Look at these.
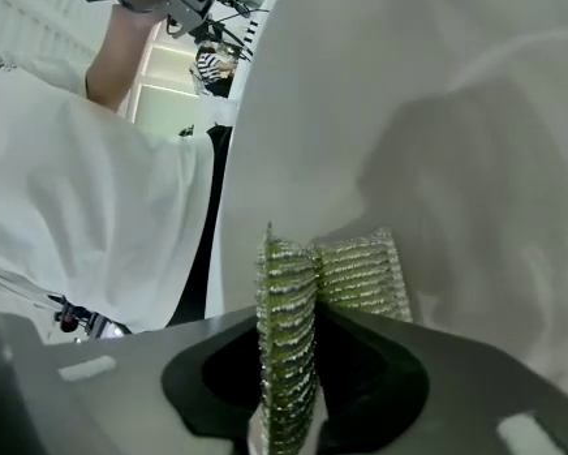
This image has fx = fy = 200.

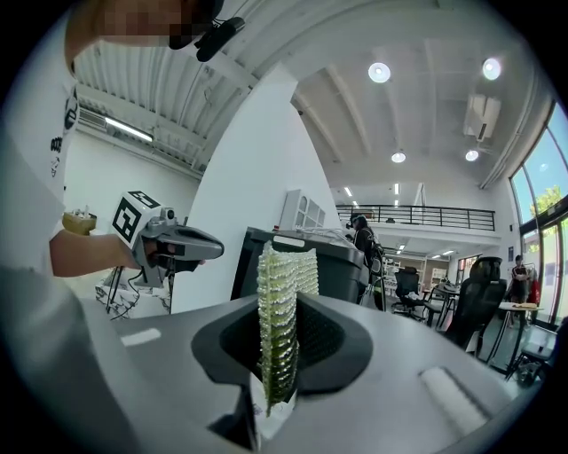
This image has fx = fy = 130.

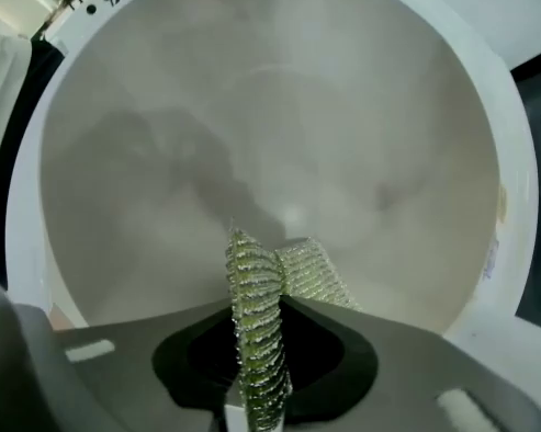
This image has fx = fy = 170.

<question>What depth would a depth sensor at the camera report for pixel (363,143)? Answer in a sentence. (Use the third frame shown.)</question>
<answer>Pixel (363,143) sits 13.1 cm from the camera.</answer>
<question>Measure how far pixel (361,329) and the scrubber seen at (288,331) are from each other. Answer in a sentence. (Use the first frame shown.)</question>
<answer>The distance separating pixel (361,329) and the scrubber seen at (288,331) is roughly 3.1 cm.</answer>
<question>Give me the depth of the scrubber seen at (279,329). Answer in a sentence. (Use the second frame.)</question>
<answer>The camera sees the scrubber seen at (279,329) at a depth of 7.4 cm.</answer>
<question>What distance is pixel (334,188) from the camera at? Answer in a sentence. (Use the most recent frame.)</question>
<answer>The depth of pixel (334,188) is 13.4 cm.</answer>
